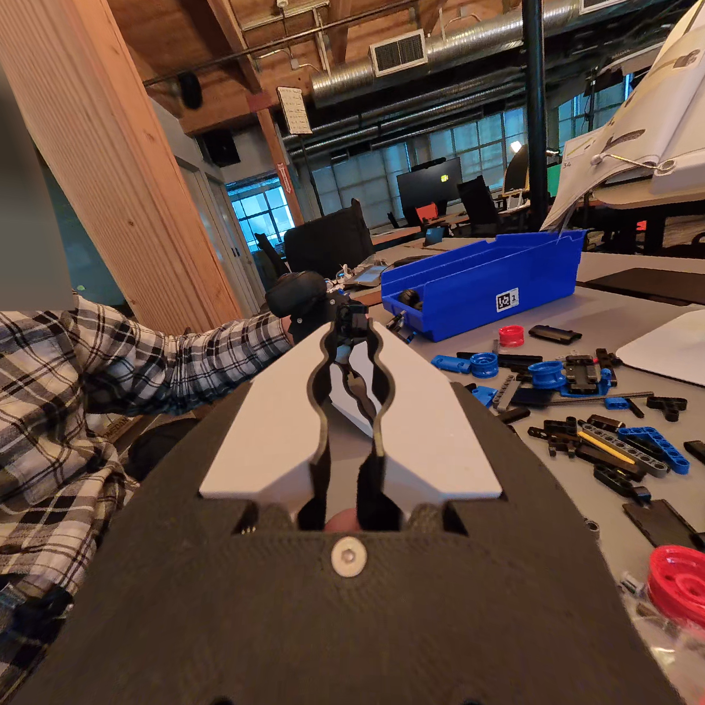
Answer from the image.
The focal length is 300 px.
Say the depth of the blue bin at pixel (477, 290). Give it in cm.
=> 45.9 cm
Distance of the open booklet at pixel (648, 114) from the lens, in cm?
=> 27.0 cm
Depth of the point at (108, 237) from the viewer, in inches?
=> 24.0 in
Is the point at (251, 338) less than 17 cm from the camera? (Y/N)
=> N
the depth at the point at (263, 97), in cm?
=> 418.4 cm
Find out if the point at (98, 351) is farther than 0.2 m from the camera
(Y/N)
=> Y
